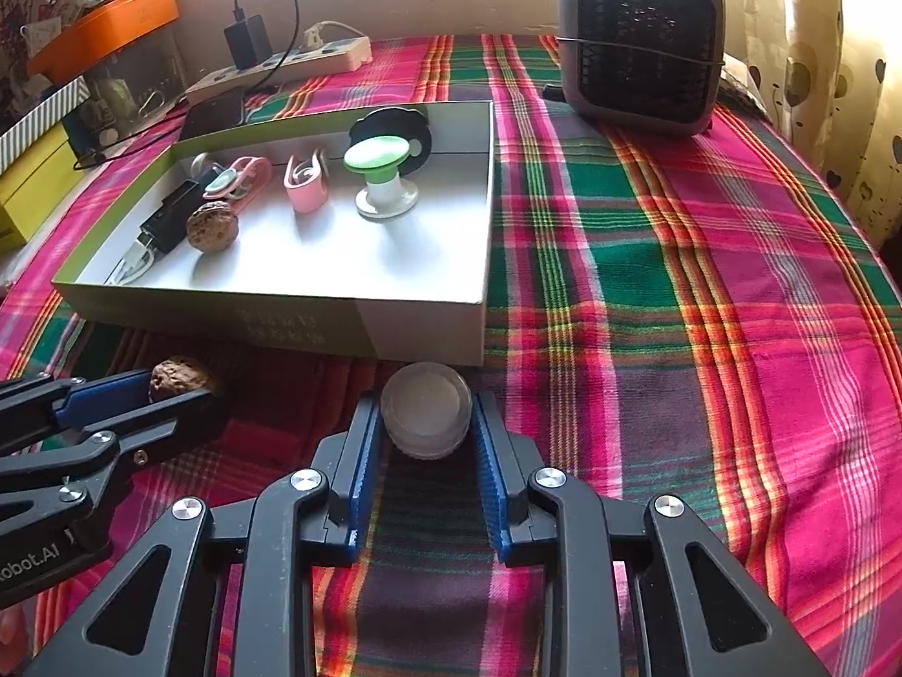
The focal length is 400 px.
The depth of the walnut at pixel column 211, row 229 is 18.6cm.
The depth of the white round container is 11.4cm.
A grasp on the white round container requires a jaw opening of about 2.6cm.
